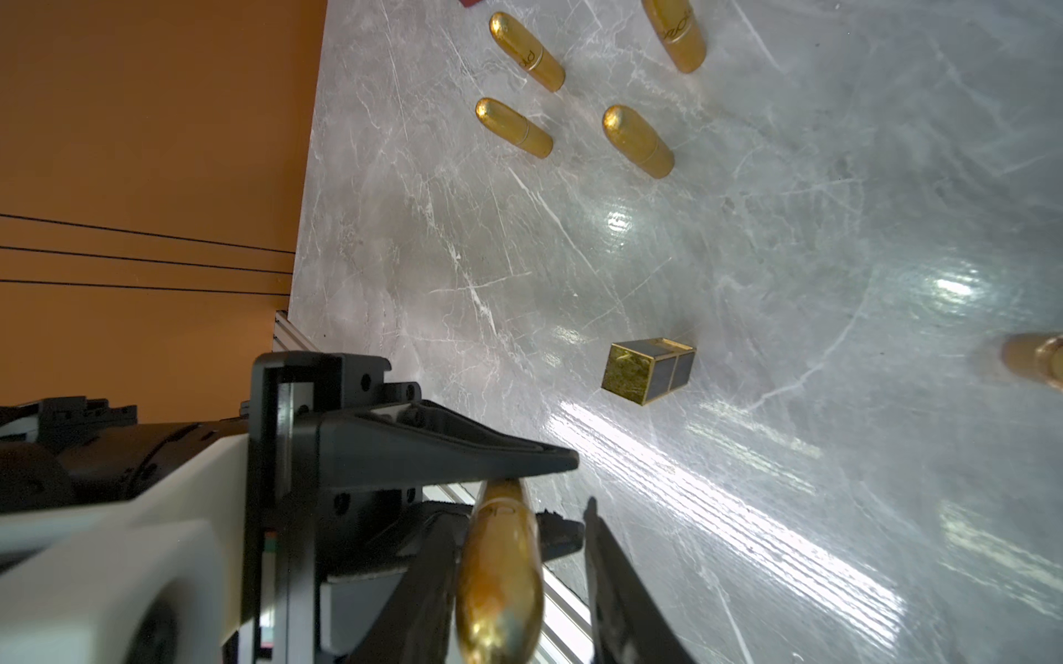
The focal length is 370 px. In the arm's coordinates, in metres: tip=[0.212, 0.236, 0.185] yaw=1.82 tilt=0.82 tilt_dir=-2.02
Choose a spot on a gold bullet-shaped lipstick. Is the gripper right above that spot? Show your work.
Gold bullet-shaped lipstick: at (500, 574)
Where the gripper would land: (522, 536)
Offset right in the picture ≈ 0.008 m (measured in the arm's xy plane; from this camera angle, the point appears left of the landing spot)
Offset up in the picture ≈ 0.002 m
Picture right, in the arm's axes = (cos(yaw), sin(yaw)) = (cos(1.82), sin(1.82)) = (-0.247, 0.969)
Picture up, in the arm's axes = (-sin(yaw), cos(yaw)) = (-0.969, -0.247)
Move = offset right × picture right + offset up × picture up = 0.008 × (-0.247, 0.969) + 0.002 × (-0.969, -0.247) = (-0.004, 0.007) m
New position = tip + move = (0.212, 0.236) + (-0.004, 0.007) = (0.208, 0.243) m
Distance to move = √((-0.004)² + 0.007²) = 0.008 m
Lined up (within 0.02 m)? 0.008 < 0.02, so yes
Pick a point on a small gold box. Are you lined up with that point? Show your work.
Small gold box: at (646, 371)
Where the gripper would land: (522, 536)
Offset right in the picture ≈ -0.005 m (measured in the arm's xy plane; from this camera angle, the point appears right of the landing spot)
Offset up in the picture ≈ 0.033 m
Picture right, in the arm's axes = (cos(yaw), sin(yaw)) = (cos(1.82), sin(1.82)) = (-0.247, 0.969)
Picture up, in the arm's axes = (-sin(yaw), cos(yaw)) = (-0.969, -0.247)
Move = offset right × picture right + offset up × picture up = -0.005 × (-0.247, 0.969) + 0.033 × (-0.969, -0.247) = (-0.031, -0.013) m
New position = tip + move = (0.212, 0.236) + (-0.031, -0.013) = (0.181, 0.223) m
Distance to move = √((-0.031)² + (-0.013)²) = 0.034 m
Lined up (within 0.02 m)? 0.034 ≥ 0.02, so no
